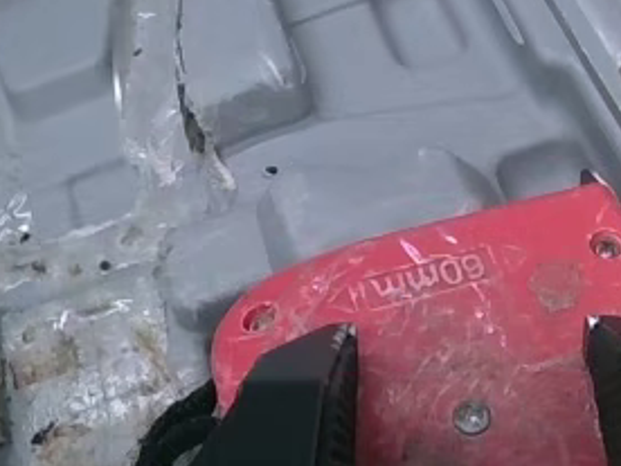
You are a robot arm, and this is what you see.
The depth of the point at x=250, y=320 is 0.118 metres.
The extra depth of the point at x=403, y=95 over the point at x=217, y=395 is 0.030 metres.
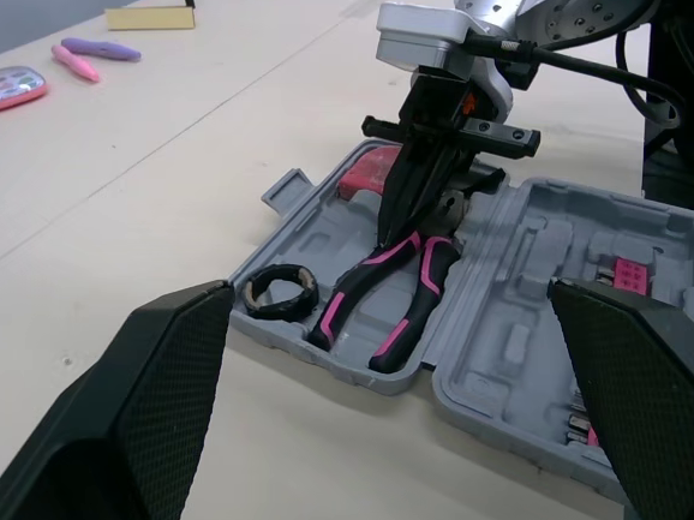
The depth of the point at x=369, y=386 is 0.228 metres.
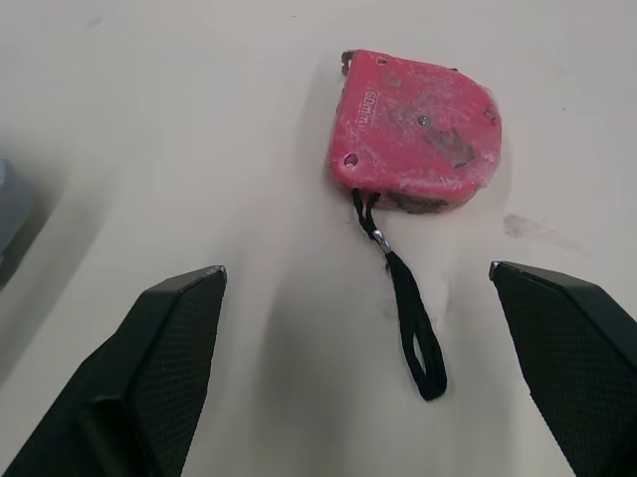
The depth of the point at x=214, y=268 is 0.100 metres.
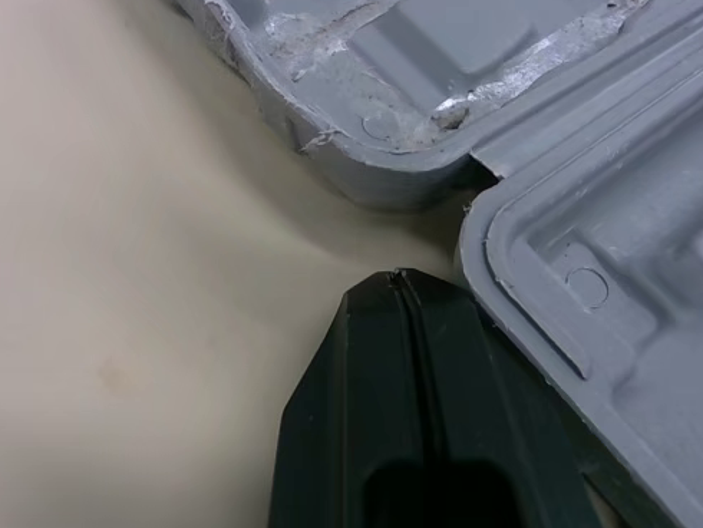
The depth of the point at x=293, y=22 is 0.128 metres.
